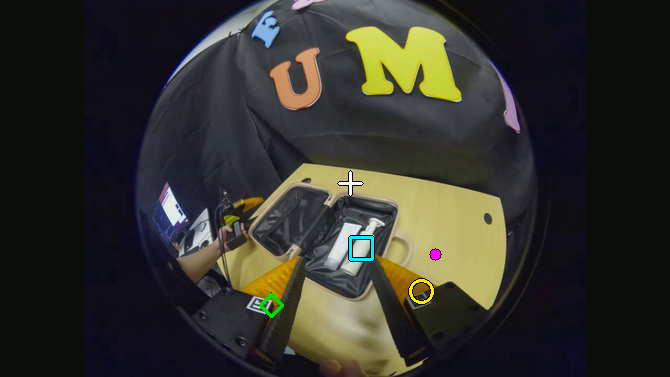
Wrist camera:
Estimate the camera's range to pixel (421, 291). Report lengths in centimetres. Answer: 8.0 cm
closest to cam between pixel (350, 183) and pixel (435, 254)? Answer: pixel (435, 254)
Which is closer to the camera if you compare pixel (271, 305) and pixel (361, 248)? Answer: pixel (271, 305)
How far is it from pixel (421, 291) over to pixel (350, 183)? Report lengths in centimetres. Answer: 67.4 cm
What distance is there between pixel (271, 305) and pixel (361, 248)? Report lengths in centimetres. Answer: 40.1 cm
